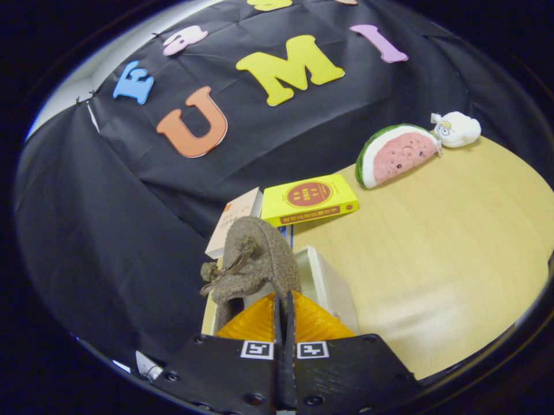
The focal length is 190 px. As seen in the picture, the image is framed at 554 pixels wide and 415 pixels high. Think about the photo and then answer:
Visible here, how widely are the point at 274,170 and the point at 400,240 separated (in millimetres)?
608

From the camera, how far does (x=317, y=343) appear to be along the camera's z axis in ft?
0.21

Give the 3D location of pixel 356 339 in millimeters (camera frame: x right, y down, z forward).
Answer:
(37, 75, 61)

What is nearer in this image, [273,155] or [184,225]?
[273,155]

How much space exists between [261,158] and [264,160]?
0.02 metres

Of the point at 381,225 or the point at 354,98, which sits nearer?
the point at 381,225

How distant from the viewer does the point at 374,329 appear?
206 mm

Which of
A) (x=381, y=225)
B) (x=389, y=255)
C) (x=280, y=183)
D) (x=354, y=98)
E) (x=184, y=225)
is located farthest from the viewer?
(x=184, y=225)

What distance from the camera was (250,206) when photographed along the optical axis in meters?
0.58

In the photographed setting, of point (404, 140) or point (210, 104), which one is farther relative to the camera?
point (210, 104)

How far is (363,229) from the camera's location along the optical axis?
41.2 centimetres

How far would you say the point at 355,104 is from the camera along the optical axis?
59.2 centimetres

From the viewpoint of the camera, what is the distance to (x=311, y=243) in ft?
1.54

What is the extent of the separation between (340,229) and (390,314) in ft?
0.92

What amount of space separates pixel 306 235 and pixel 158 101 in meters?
0.95

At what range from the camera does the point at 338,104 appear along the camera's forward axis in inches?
23.80

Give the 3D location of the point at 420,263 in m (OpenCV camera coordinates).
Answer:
(0.267, 0.120, 0.254)

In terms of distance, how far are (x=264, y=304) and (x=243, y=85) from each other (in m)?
0.80

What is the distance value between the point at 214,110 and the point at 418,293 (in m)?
0.92

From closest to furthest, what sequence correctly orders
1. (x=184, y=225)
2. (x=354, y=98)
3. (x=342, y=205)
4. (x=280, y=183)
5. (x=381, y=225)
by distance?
(x=381, y=225) → (x=342, y=205) → (x=354, y=98) → (x=280, y=183) → (x=184, y=225)

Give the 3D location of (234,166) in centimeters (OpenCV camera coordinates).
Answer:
(-19.3, -21.0, 79.6)

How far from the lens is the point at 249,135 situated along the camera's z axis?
0.71 m

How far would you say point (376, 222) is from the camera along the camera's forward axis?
1.323 ft
